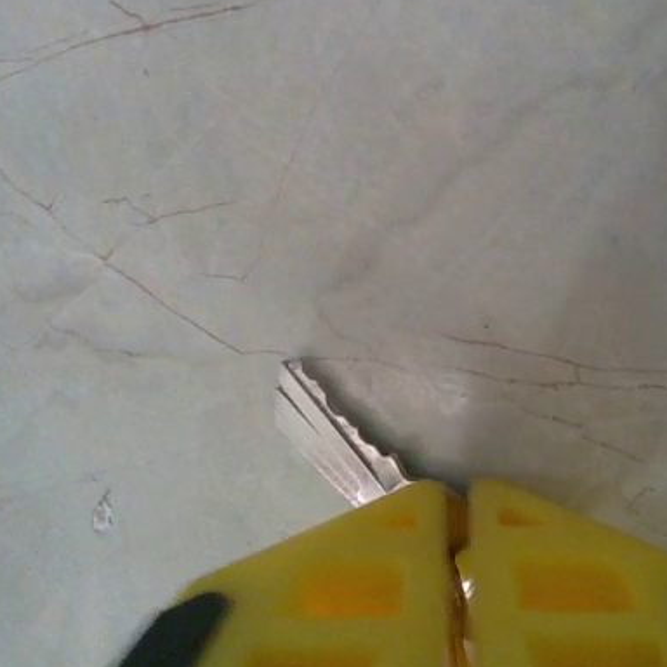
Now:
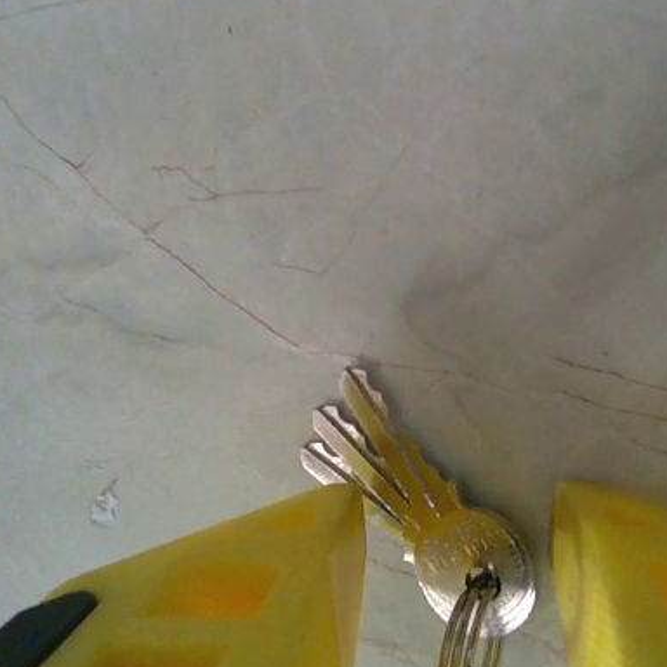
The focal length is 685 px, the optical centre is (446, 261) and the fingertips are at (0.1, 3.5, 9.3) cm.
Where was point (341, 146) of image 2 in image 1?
[243, 162]
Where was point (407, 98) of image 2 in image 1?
[288, 110]
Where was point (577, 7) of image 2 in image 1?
[410, 7]
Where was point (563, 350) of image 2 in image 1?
[450, 326]
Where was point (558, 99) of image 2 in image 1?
[408, 93]
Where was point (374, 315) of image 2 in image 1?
[290, 312]
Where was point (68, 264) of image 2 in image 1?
[51, 296]
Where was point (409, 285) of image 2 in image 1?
[314, 281]
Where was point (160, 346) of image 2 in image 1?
[128, 361]
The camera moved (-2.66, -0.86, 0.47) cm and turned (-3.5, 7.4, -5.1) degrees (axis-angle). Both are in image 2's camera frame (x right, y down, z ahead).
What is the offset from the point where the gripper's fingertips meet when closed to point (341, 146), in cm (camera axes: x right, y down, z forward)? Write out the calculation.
Match in image 1: (243, 162)
Lens distortion: small
With the camera's turn undone = (243, 162) rotated by (3.5, -7.4, 5.1) degrees = (152, 90)
Disparity in x = 152 - 341 = -189 px
Pixels from centre = 152 - 446 = -294 px
Depth = (focal length * move right - pixels from centre * move ahead) / disparity = (685 * (-2.66) - (-294) * 0.47) / (-189) = (-1822.1 - (-138.18)) / (-189) = -1683.92 / (-189) = 8.9 cm
Right of the camera = (x - centre x) * depth / focal length = (341 - 446) * 8.9 / 685 = -1.4 cm
Down from the camera = (y - centre y) * depth / focal length = (146 - 261) * 8.9 / 685 = -1.5 cm
From the fingertips = (right, down, depth) - fingertips = (-1.4, -1.5, 8.9) - (0.1, 3.5, 9.3) = (-1.5, -5.0, -0.4) cm
Between the fingers? no
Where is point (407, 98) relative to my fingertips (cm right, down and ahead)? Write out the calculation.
Match in image 1: (288, 110)
Lens distortion: small
With the camera's turn undone = (288, 110) rotated by (3.5, -7.4, 5.1) degrees = (205, 40)
Disparity in x = 205 - 407 = -202 px
Pixels from centre = 205 - 446 = -241 px
Depth = (focal length * move right - pixels from centre * move ahead) / disparity = (685 * (-2.66) - (-241) * 0.47) / (-202) = (-1822.1 - (-113.27)) / (-202) = -1708.83 / (-202) = 8.5 cm
Right of the camera = (x - centre x) * depth / focal length = (407 - 446) * 8.5 / 685 = -0.5 cm
Down from the camera = (y - centre y) * depth / focal length = (98 - 261) * 8.5 / 685 = -2.0 cm
From the fingertips = (right, down, depth) - fingertips = (-0.5, -2.0, 8.5) - (0.1, 3.5, 9.3) = (-0.6, -5.5, -0.8) cm
Between the fingers? no
